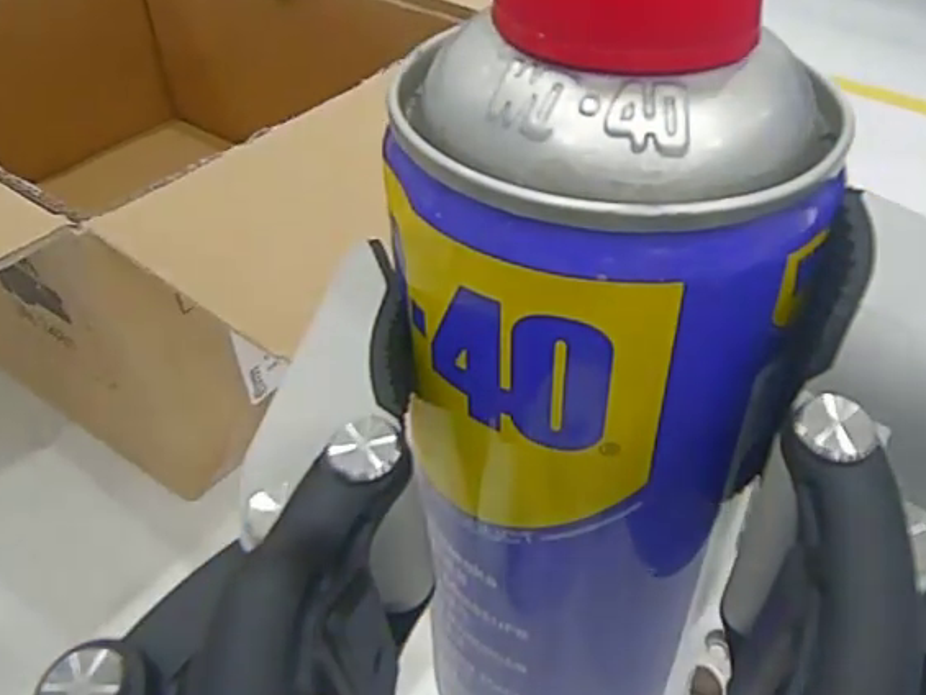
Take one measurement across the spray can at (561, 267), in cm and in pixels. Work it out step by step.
True size ~ 5.3 cm
Endpoints: (404, 277), (816, 253)
Size in pixels = sqrt((816 - 404)**2 + (277 - 253)**2) = 413 px
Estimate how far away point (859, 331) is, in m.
0.090
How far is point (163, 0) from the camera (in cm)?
55.2
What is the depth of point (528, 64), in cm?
9.2
